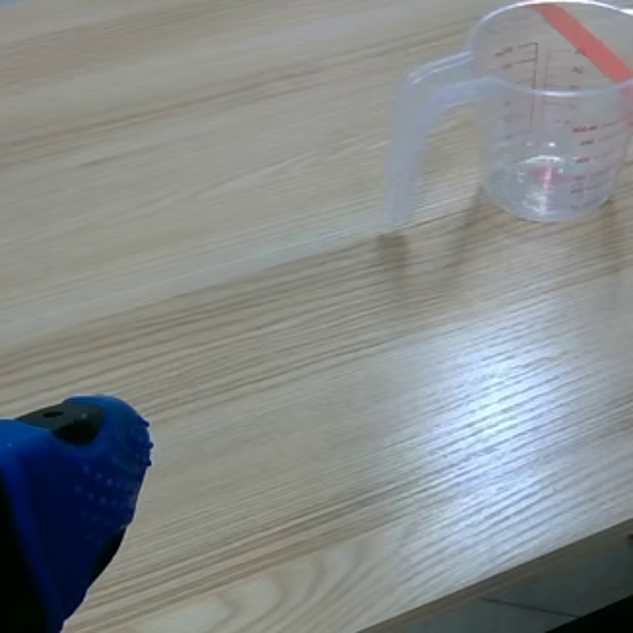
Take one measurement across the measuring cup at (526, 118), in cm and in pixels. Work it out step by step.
Real size ≈ 10.9 cm
Endpoints: (526, 2), (526, 218)
Size in the image = 218 - 2 = 216 px
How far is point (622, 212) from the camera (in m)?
0.416
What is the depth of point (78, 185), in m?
0.450
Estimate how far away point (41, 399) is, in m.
0.352
